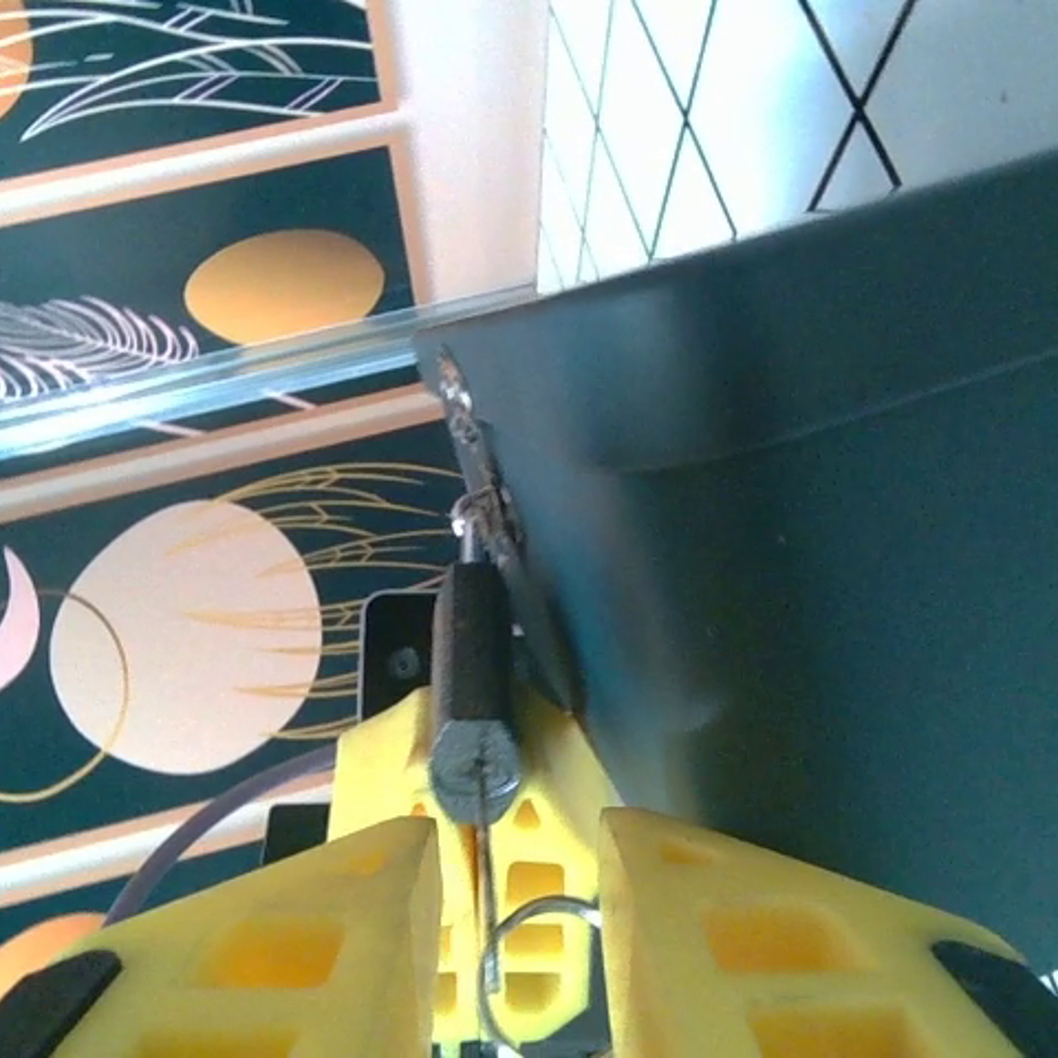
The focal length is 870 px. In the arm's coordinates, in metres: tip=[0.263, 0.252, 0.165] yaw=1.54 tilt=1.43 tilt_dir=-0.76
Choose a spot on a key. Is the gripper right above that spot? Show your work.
Key: pixel (483, 893)
Where the gripper would land: right of the image
Error right in the image: about 0.009 m, after correcting for the viewing angle (in raw pixels, the point is left of the landing spot)
Error up in the image: about -0.053 m
Image right, in the arm's axes = (cos(yaw), sin(yaw)) = (cos(1.54), sin(1.54)) = (0.031, 1.000)
Image up, in the arm's axes = (-sin(yaw), cos(yaw)) = (-1.000, 0.031)
Move = error right * image right + error up * image up = 0.009 * (0.031, 1.000) + (-0.053) * (-1.000, 0.031) = (0.053, 0.007) m
Goal = tip + move = (0.263, 0.252) + (0.053, 0.007) = (0.316, 0.259) m
Distance to move = sqrt(0.053^2 + 0.007^2) = 0.053 m
Lined up (within 0.02 m)? 0.053 >= 0.02, so no
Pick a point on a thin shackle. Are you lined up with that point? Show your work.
Thin shackle: pixel (477, 523)
Where the gripper would land: right of the image
Error right in the image: about -0.050 m
Error up in the image: about -0.043 m
Image right, in the arm's axes = (cos(yaw), sin(yaw)) = (cos(1.54), sin(1.54)) = (0.031, 1.000)
Image up, in the arm's axes = (-sin(yaw), cos(yaw)) = (-1.000, 0.031)
Move = error right * image right + error up * image up = -0.050 * (0.031, 1.000) + (-0.043) * (-1.000, 0.031) = (0.041, -0.051) m
Goal = tip + move = (0.263, 0.252) + (0.041, -0.051) = (0.304, 0.201) m
Distance to move = sqrt(0.041^2 + (-0.051)^2) = 0.065 m
Lined up (within 0.02 m)? 0.065 >= 0.02, so no
